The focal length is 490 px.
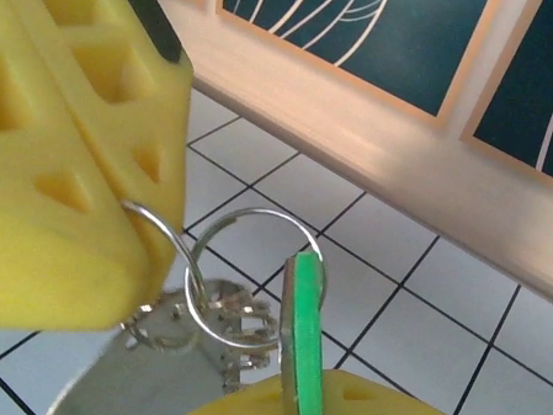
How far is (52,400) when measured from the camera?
1.164ft

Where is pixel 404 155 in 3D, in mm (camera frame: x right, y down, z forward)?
(149, -60, 560)

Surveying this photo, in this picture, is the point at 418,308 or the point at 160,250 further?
the point at 418,308

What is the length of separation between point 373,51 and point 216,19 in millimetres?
229

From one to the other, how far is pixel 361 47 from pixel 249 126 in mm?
184

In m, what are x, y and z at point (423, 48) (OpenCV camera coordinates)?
(0.149, -0.161, 0.489)

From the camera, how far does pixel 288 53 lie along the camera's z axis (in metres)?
0.59

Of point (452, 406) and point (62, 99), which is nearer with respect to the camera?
point (62, 99)

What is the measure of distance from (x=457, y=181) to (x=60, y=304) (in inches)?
20.61

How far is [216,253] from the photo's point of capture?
0.48m

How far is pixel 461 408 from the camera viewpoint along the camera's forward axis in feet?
1.29

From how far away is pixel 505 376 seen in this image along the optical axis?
16.61 inches

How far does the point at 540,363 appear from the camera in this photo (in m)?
0.44

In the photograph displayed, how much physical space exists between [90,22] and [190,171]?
484 millimetres

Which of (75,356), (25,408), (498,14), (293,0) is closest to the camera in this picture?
(25,408)

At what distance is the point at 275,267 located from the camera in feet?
1.56

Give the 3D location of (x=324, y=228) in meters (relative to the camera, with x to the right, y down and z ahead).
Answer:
(0.052, 0.023, 0.526)

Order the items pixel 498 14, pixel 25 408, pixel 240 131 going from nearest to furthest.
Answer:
pixel 25 408, pixel 498 14, pixel 240 131

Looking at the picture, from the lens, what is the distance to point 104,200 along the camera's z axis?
6.3cm

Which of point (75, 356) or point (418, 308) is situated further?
point (418, 308)

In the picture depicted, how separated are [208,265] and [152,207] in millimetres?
404

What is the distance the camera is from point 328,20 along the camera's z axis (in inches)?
21.30

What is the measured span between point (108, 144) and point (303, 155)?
1.818 feet
